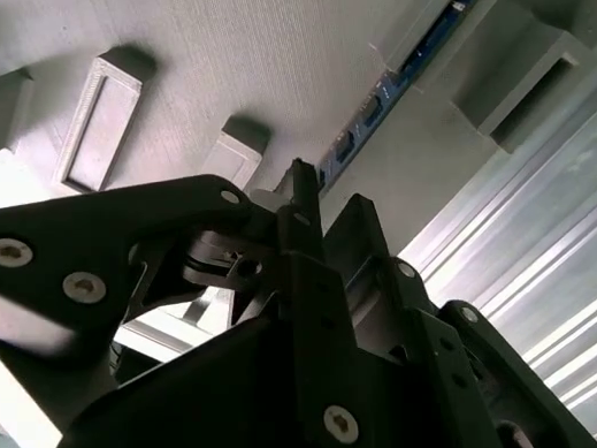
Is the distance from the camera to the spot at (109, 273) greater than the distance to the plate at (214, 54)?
no

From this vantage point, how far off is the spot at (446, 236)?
Close to 197 mm.

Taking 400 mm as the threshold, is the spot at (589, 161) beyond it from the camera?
no

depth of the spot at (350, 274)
The spot at (350, 274) sits about 135 mm away.

